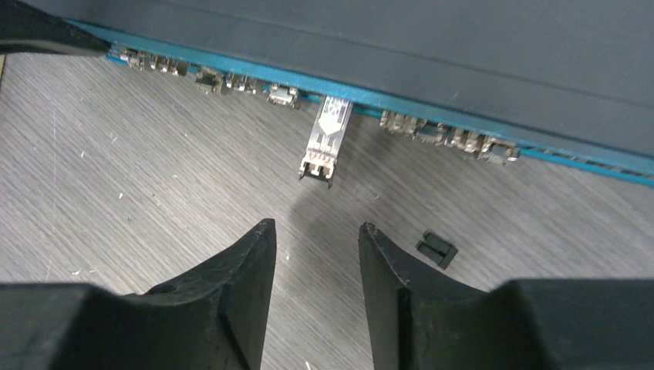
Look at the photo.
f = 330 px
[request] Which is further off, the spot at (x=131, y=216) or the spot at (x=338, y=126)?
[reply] the spot at (x=131, y=216)
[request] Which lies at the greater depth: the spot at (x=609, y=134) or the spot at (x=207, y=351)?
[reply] the spot at (x=609, y=134)
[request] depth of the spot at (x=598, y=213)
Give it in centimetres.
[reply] 15.1 cm
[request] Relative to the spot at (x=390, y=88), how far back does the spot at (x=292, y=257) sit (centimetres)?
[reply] 5.2 cm
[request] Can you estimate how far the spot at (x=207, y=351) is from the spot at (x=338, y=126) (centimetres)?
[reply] 9.5 cm
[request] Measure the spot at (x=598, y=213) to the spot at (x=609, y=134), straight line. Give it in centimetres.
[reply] 5.7 cm
